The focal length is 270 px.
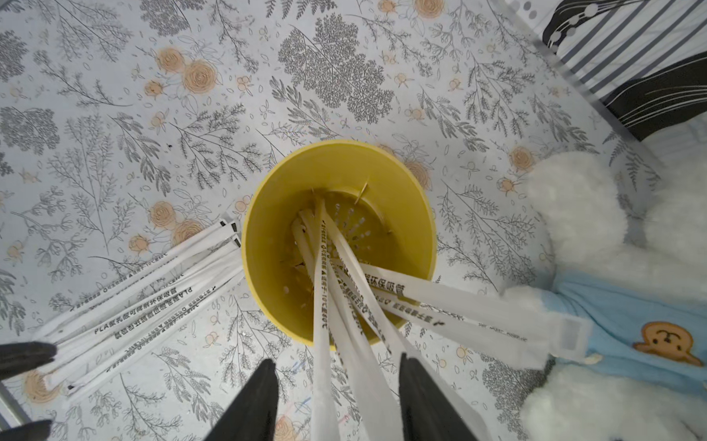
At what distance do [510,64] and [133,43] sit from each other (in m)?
0.471

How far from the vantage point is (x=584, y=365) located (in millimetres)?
267

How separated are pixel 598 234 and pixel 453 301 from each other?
9.67 inches

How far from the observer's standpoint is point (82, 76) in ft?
0.987

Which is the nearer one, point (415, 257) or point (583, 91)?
point (415, 257)

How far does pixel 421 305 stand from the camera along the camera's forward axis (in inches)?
5.90

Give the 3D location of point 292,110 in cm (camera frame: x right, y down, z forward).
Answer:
(-7.4, -12.5, 32.2)

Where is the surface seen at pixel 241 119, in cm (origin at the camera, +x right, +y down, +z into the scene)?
(-13.5, -11.3, 31.5)

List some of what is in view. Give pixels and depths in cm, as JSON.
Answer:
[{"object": "blue shirt", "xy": [618, 318], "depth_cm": 25.5}]

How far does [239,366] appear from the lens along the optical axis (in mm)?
287

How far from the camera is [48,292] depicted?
0.274 meters

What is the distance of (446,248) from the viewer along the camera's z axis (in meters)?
0.323

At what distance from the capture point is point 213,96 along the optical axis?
0.314m

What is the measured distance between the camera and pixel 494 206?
334 mm

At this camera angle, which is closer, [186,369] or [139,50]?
[186,369]

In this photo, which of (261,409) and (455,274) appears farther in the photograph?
(455,274)

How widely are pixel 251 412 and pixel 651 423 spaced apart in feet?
1.036

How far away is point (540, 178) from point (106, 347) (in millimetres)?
484
